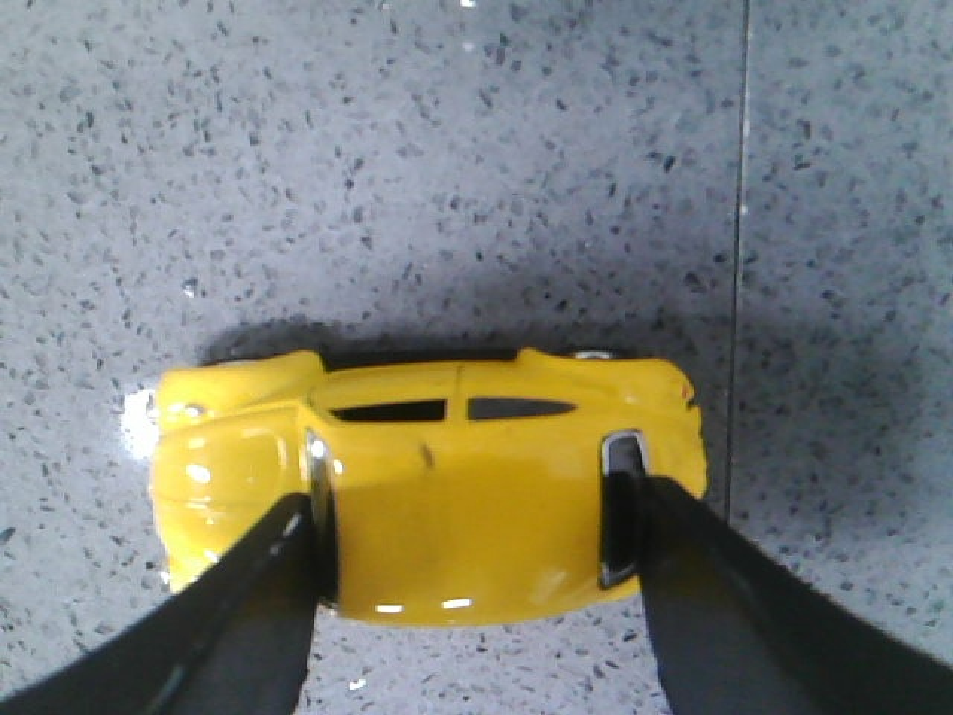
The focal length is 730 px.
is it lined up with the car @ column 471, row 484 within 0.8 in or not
Yes
